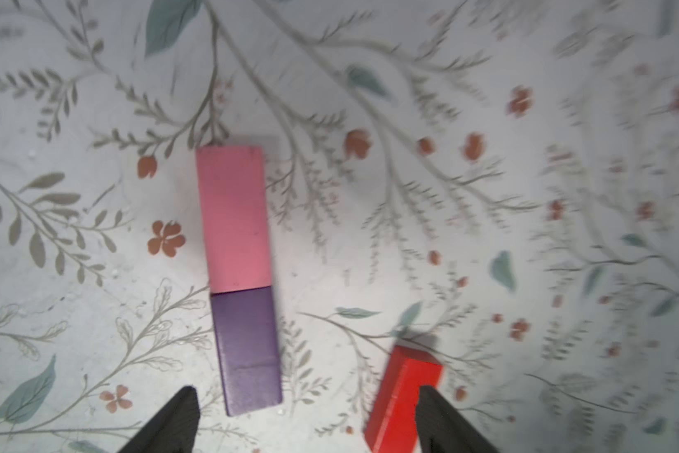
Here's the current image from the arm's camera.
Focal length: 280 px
(1) From the jaws, how far left or right is the purple block at pixel [247, 350]?
a) right by 2.7 centimeters
b) left by 2.7 centimeters
Solution: b) left by 2.7 centimeters
(2) How far ahead of the fingertips is the red block at pixel [398, 402], measured along the gripper's pointing direction?
a) 2.2 centimeters
b) 4.2 centimeters
Solution: b) 4.2 centimeters
(3) how far do the fingers have to go forward to get to the pink block at pixel [232, 218]
a) 11.0 centimeters
b) 5.0 centimeters
Solution: b) 5.0 centimeters
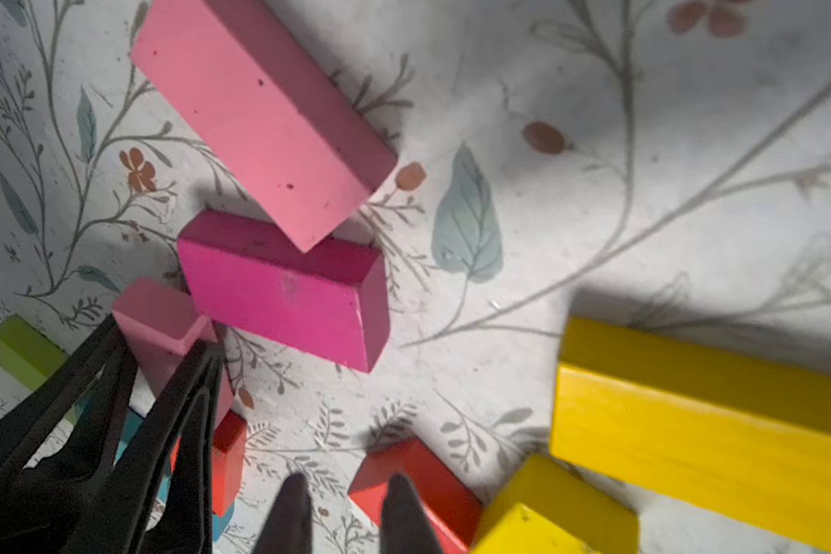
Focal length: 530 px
(4) From the jaws, how far left or right is the small red block at pixel [441, 491]?
a) left by 2.7 centimeters
b) right by 2.7 centimeters
Solution: b) right by 2.7 centimeters
(5) How far ahead of the fingertips is the small red block at pixel [441, 491], measured along the gripper's pointing direction?
a) 14.8 centimeters
b) 4.7 centimeters
c) 26.3 centimeters
d) 8.4 centimeters
Solution: b) 4.7 centimeters
